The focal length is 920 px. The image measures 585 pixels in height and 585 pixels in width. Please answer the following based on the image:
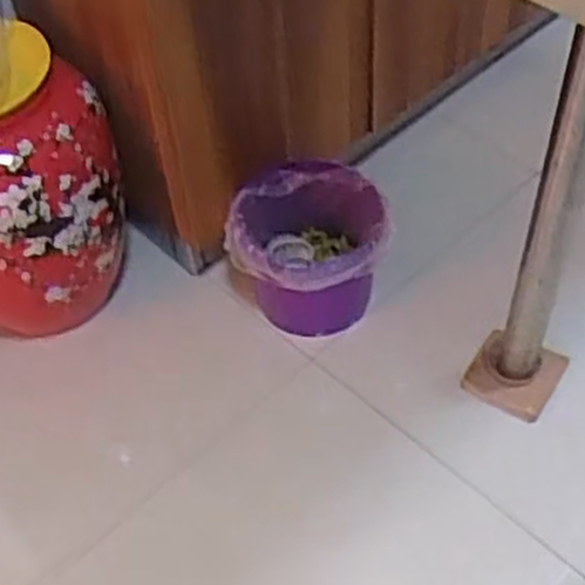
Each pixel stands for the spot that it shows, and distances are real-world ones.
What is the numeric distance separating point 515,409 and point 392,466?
210mm

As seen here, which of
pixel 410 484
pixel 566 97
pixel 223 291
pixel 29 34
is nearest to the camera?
pixel 566 97

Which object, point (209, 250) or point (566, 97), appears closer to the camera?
point (566, 97)

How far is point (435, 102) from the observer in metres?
1.90

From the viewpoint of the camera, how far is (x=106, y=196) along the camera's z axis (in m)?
1.33

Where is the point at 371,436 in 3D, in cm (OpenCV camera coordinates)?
(12.5, 22.9, 144.9)

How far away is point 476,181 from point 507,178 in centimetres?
6.8

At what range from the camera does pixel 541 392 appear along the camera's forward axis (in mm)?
1390

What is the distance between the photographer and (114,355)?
1.51m

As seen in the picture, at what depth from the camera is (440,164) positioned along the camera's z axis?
1.86 m

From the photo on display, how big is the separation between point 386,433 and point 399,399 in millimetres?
67

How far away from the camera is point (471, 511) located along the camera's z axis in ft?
4.52

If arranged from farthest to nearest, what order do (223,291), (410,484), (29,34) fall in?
(223,291), (410,484), (29,34)

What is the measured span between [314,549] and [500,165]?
3.037 ft

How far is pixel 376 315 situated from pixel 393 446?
22.6 cm

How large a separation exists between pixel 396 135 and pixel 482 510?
773 millimetres

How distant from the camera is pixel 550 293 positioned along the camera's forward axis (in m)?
1.33

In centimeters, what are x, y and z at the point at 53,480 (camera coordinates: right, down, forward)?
(-38.6, 30.6, 151.1)

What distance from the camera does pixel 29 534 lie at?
1.51m

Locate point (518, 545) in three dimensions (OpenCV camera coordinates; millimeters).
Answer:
(335, 375, 1332)

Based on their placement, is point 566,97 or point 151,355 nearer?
point 566,97

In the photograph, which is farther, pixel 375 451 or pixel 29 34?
pixel 375 451

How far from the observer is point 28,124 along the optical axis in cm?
121.1
